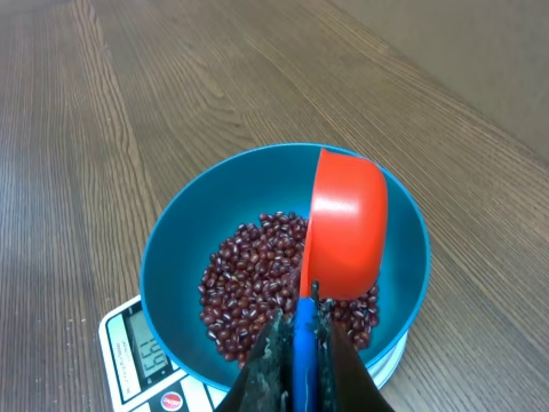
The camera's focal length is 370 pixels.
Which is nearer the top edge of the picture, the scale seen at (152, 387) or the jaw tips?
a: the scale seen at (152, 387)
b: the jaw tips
b

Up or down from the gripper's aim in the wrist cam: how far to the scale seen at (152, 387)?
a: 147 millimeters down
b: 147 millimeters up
a

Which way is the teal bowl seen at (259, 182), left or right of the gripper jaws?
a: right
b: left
b

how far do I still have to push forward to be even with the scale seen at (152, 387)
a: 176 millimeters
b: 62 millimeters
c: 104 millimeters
c

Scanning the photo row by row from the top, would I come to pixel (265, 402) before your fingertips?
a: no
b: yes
a

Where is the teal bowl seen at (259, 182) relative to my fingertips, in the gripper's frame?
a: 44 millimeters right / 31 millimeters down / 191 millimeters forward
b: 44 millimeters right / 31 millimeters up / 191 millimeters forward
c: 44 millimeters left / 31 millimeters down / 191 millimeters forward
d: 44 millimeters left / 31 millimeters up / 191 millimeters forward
c

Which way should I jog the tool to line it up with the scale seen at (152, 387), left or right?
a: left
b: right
a

